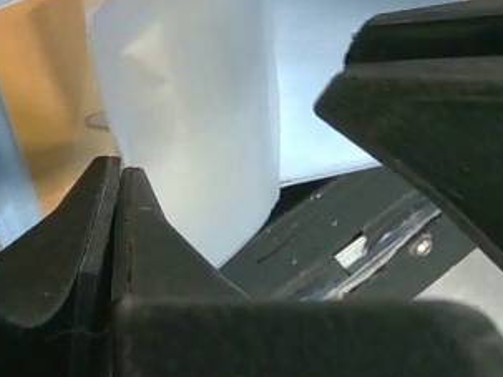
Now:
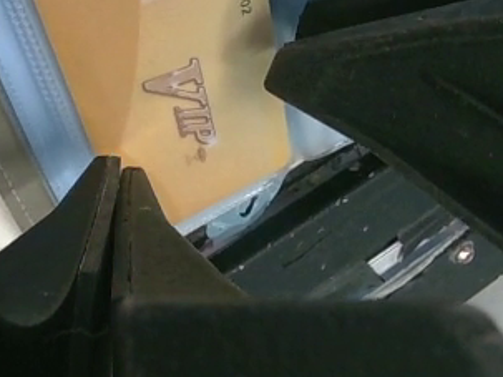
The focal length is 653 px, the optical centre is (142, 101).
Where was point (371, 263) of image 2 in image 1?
[337, 257]
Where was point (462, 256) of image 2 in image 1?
[420, 249]
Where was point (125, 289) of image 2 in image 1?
on the gripper
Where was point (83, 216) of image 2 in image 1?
on the gripper
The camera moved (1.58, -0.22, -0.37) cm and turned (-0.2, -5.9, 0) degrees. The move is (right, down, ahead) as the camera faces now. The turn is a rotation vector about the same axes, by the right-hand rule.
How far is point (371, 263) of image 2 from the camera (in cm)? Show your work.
In image 1: (337, 257)
Lens distortion: small
Without the rotation = (337, 257) rotated by (0.2, 5.9, 0) degrees = (413, 260)
Parallax in x = 413 - 371 = 42 px
Pixels from centre = 413 - 142 = 271 px
Depth = (focal length * move right - pixels from centre * move ahead) / parallax = (653 * 1.58 - 271 * (-0.37)) / 42 = (1031.74 - (-100.27)) / 42 = 1132.01 / 42 = 27.0 cm
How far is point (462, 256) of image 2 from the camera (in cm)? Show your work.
In image 1: (420, 249)
Lens distortion: small
Without the rotation = (420, 249) rotated by (0.2, 5.9, 0) degrees = (503, 254)
Parallax in x = 503 - 462 = 41 px
Pixels from centre = 503 - 142 = 361 px
Depth = (focal length * move right - pixels from centre * move ahead) / parallax = (653 * 1.58 - 361 * (-0.37)) / 41 = (1031.74 - (-133.57)) / 41 = 1165.31 / 41 = 28.4 cm
